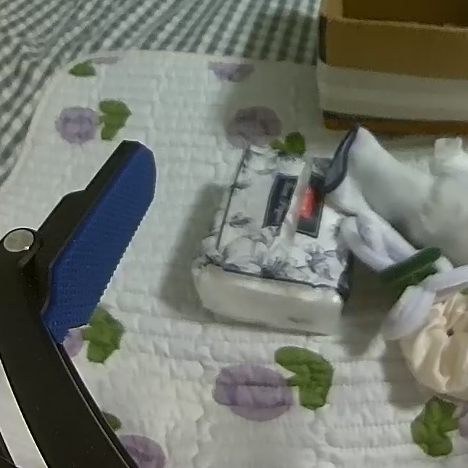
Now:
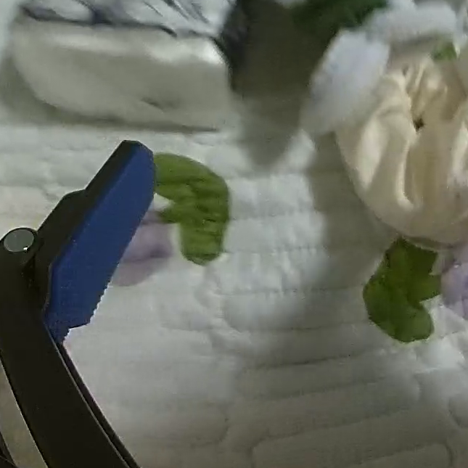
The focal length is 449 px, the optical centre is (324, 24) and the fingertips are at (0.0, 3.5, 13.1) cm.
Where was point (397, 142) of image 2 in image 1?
[437, 344]
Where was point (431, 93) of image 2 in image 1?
[458, 315]
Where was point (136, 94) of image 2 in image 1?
[284, 315]
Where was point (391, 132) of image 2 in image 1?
[433, 339]
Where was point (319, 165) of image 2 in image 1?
[388, 357]
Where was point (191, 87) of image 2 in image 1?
[319, 314]
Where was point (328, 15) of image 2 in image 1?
[401, 278]
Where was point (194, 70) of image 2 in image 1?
[323, 306]
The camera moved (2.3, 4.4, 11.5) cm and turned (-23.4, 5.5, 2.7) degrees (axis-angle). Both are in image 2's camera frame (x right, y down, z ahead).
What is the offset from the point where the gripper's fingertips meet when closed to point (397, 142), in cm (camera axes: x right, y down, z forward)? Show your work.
In image 1: (437, 344)
Lens distortion: too large to triangulate
Depth by eye ~ 14.4 cm
Right of the camera = (x - centre x) * depth / focal length = (397 - 324) * 14.4 / 449 = 2.3 cm
Down from the camera = (y - centre y) * depth / focal length = (142 - 24) * 14.4 / 449 = 3.8 cm
From the fingertips = (right, down, depth) - fingertips = (2.3, 3.8, 14.4) - (0.0, 3.5, 13.1) = (2.3, 0.3, 1.3) cm
Would closing now pinch that exact spot? maybe
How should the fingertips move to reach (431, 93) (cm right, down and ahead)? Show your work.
In image 1: (458, 315)
Lens distortion: too large to triangulate
Depth by eye ~ 15.9 cm
Right of the camera = (x - centre x) * depth / focal length = (431 - 324) * 15.9 / 449 = 3.8 cm
Down from the camera = (y - centre y) * depth / focal length = (93 - 24) * 15.9 / 449 = 2.4 cm
From the fingertips = (right, down, depth) - fingertips = (3.8, 2.4, 15.9) - (0.0, 3.5, 13.1) = (3.8, -1.1, 2.8) cm
Would closing now pinch that exact spot? no
